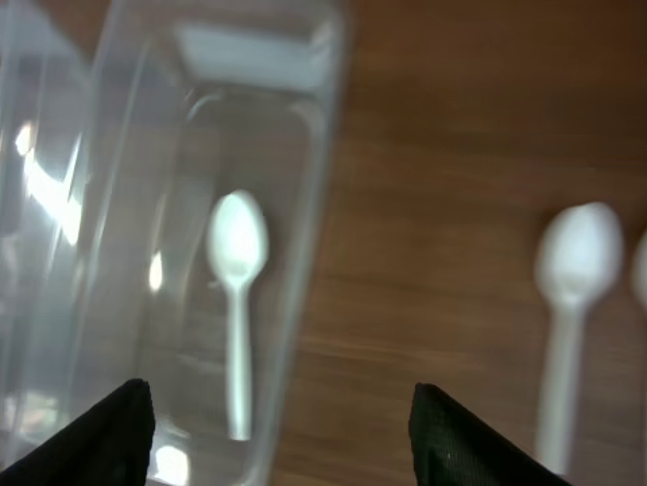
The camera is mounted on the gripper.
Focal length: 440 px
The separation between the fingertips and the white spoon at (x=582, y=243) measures 0.254 meters.
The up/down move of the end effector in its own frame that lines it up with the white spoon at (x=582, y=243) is 0.040 meters down.
